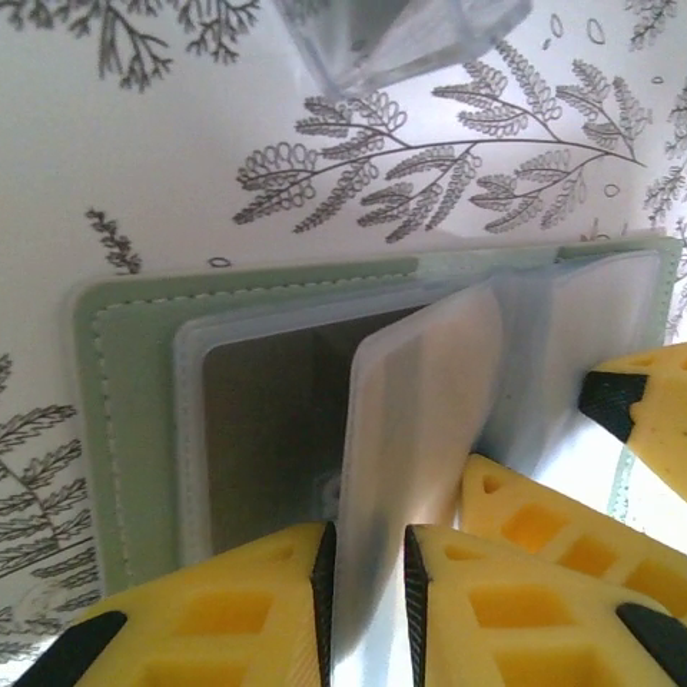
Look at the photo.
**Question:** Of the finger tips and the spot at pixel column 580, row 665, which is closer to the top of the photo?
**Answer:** The finger tips.

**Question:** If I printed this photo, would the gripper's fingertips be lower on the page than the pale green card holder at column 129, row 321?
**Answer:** Yes.

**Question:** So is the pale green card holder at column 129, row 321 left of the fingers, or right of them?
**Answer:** Left.

